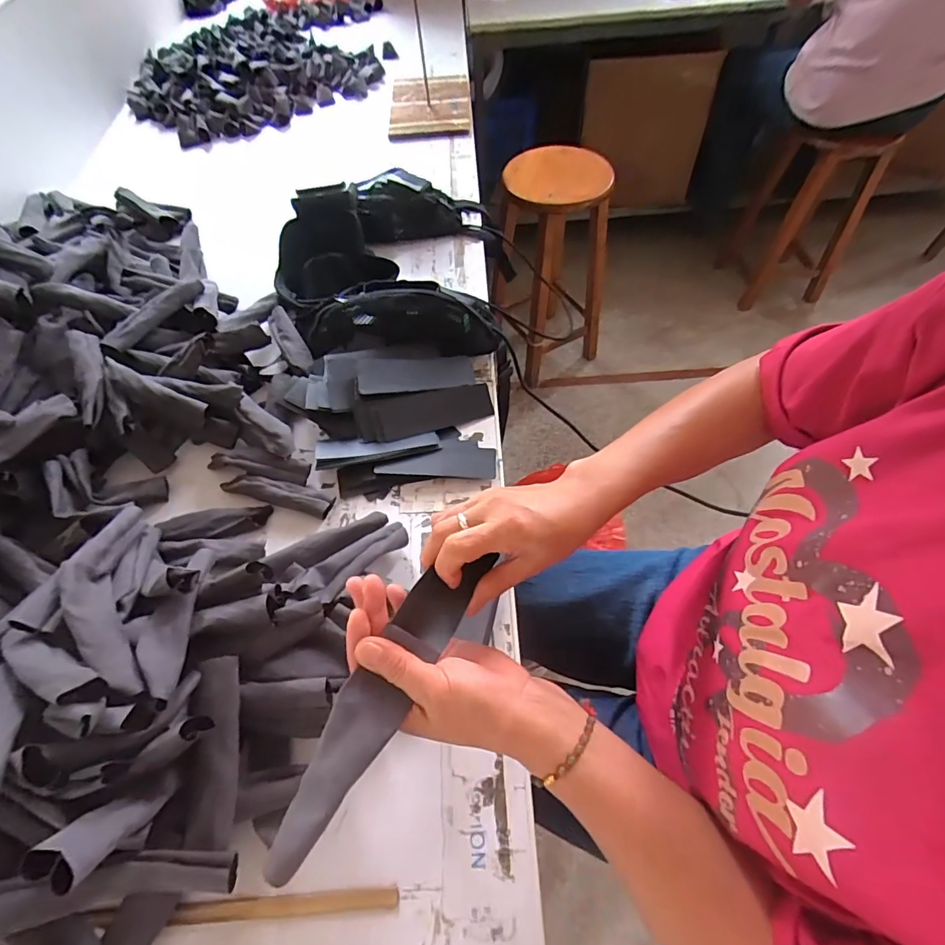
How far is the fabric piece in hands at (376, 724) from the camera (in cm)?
31.5
